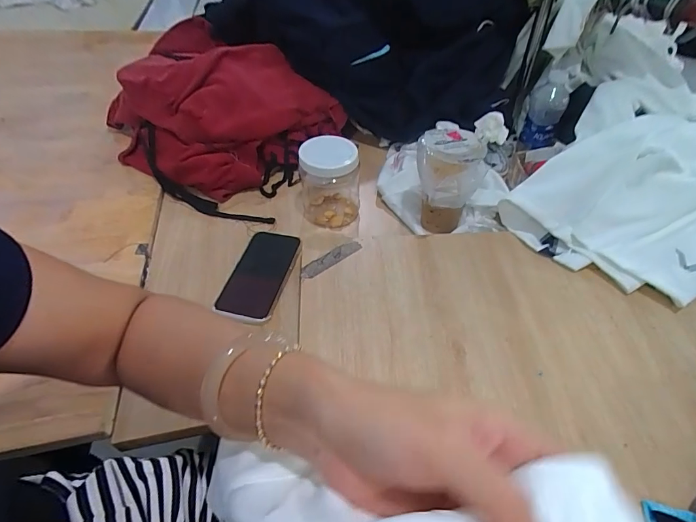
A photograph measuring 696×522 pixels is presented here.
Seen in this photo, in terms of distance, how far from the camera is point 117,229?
0.656 meters

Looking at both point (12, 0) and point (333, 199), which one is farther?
point (12, 0)

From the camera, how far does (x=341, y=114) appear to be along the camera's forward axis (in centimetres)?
79.6

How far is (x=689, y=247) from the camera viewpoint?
0.502 meters

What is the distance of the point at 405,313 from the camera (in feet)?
1.649

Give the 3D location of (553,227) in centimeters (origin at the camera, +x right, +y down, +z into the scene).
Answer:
(31.4, -5.1, 56.3)

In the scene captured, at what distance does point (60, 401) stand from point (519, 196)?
0.637 m

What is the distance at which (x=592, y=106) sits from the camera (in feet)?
2.097

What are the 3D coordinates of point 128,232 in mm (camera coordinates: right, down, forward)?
(-336, -44, 653)

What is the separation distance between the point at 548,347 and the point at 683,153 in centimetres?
39.5

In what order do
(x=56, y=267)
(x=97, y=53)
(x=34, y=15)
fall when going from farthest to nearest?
(x=34, y=15) → (x=97, y=53) → (x=56, y=267)

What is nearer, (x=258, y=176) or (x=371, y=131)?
(x=258, y=176)

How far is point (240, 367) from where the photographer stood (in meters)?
0.247

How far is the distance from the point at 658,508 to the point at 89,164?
0.959 m

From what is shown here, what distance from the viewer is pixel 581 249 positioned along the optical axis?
54.9 cm

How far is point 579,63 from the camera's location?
0.723 metres

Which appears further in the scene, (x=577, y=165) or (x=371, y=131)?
(x=371, y=131)

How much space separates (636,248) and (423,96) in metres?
0.513

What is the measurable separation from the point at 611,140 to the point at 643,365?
13.03 inches

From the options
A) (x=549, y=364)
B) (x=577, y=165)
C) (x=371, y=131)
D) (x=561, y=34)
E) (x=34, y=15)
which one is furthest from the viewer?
(x=34, y=15)

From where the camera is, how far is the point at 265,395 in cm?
22.3

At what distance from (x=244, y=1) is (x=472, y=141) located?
25.75 inches

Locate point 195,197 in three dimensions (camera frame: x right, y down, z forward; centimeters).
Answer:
(-25.8, -10.9, 70.9)
